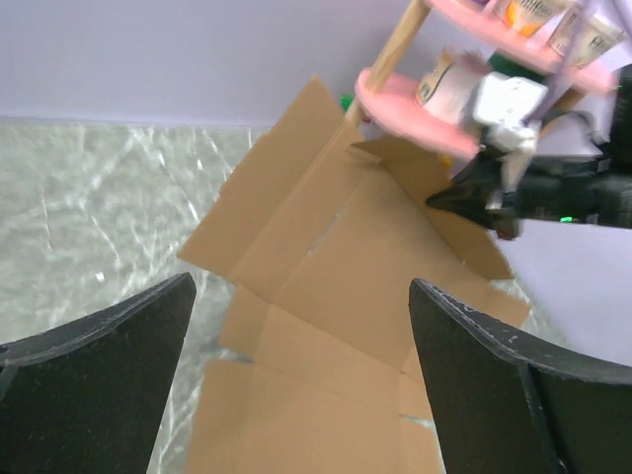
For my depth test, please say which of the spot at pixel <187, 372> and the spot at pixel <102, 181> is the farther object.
The spot at pixel <102, 181>.

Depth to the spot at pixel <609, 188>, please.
About 0.282 m.

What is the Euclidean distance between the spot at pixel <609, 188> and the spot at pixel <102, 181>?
About 0.579 m.

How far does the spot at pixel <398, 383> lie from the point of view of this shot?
About 0.524 m.

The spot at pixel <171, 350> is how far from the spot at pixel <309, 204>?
About 0.247 m.

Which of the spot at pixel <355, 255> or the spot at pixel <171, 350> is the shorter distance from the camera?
The spot at pixel <171, 350>.

